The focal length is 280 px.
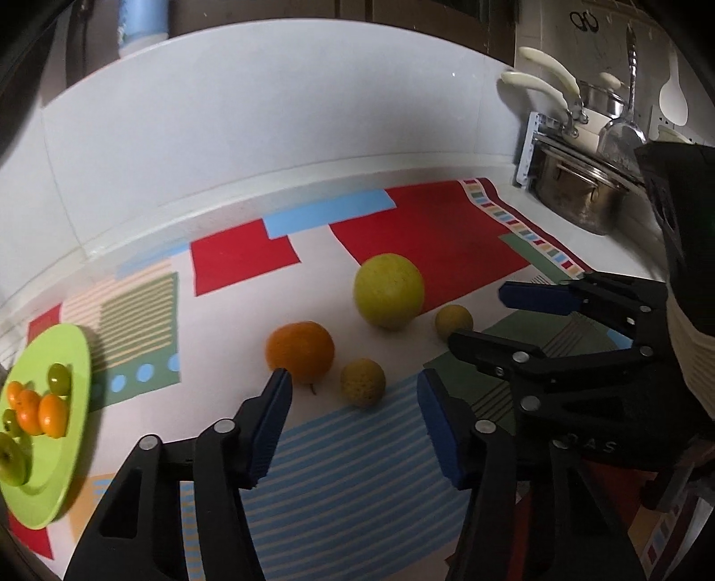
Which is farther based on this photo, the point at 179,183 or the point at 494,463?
the point at 179,183

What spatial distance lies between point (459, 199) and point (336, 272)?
0.745 ft

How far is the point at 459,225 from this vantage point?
301mm

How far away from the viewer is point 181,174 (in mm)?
225

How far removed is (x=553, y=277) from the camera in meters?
0.241

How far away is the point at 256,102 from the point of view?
0.700 feet

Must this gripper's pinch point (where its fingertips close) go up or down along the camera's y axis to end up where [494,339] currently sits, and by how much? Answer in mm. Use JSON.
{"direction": "up", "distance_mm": 18}

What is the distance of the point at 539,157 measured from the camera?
1.221ft

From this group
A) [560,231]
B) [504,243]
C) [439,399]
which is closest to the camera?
[439,399]

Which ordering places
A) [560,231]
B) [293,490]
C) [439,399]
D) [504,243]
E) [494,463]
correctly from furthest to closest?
[560,231] → [504,243] → [293,490] → [439,399] → [494,463]

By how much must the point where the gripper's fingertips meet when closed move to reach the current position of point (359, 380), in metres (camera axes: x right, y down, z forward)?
(0.003, 0.006, 0.012)

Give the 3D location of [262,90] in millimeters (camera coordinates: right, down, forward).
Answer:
(-94, -218, 206)

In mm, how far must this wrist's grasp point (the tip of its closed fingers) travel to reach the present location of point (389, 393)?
40

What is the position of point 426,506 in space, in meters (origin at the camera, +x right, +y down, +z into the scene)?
(0.037, 0.104, 0.109)

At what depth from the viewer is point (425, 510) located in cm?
10.7

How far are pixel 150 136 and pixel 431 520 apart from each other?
37.6cm

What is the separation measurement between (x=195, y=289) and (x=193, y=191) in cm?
11.5

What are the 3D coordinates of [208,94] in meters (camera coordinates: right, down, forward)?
(-0.144, -0.207, 0.182)

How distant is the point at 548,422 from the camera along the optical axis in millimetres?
66

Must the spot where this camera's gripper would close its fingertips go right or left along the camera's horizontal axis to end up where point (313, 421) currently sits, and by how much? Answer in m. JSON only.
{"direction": "left", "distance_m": 0.023}

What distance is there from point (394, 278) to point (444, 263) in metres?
0.103

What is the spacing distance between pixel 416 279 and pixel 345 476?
126mm

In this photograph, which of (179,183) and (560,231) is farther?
(560,231)

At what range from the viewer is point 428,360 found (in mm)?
176

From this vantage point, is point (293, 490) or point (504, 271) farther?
point (504, 271)

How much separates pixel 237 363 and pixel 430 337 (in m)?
0.137

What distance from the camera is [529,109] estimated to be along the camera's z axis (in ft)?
1.167
